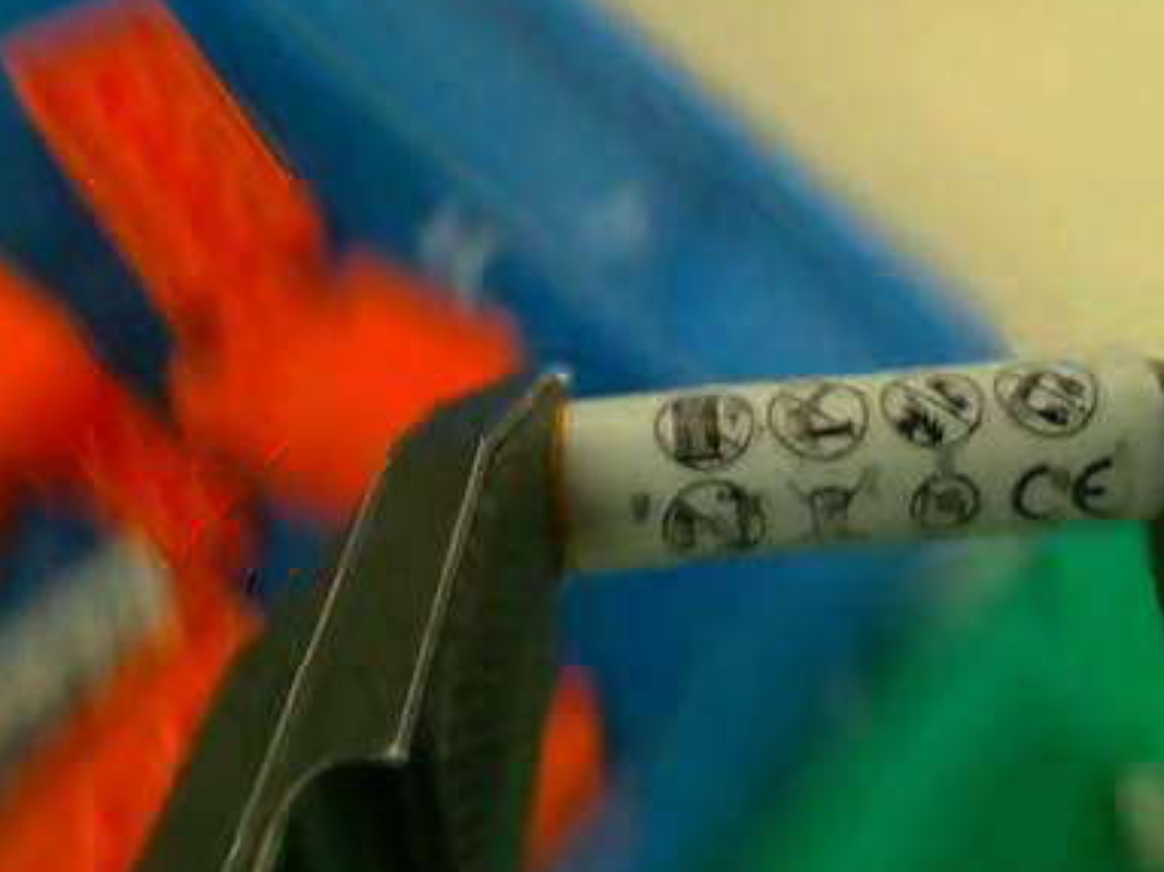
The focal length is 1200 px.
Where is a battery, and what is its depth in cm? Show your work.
Pixel: (861, 460)
Edges: (854, 375), (870, 541)
Apparent size = sqrt((870 - 854)^2 + (541 - 375)^2) = 167 px
Actual size ≈ 1.3 cm
Depth = focal length * actual size / apparent size = 1200 * 1.3 / 167 = 9.3 cm
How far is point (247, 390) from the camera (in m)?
0.18
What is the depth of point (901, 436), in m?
0.09
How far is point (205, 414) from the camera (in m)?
0.18
